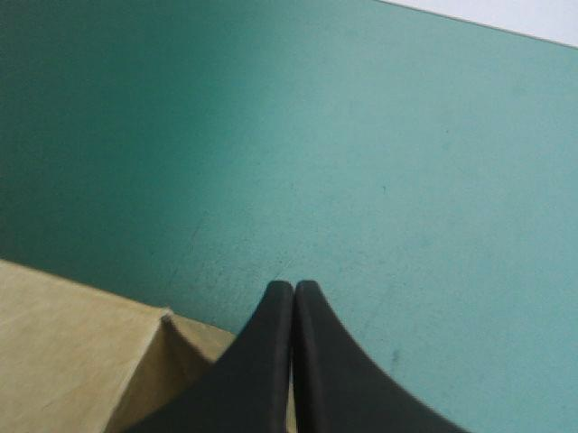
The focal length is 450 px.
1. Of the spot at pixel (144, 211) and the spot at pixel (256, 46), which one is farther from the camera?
The spot at pixel (256, 46)
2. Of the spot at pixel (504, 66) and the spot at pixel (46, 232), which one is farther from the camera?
The spot at pixel (504, 66)
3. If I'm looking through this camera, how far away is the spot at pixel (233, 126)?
427 mm
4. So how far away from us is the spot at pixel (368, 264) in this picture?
386 mm
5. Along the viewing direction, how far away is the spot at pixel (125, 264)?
378 mm
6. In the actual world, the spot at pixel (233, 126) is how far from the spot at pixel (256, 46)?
95 mm
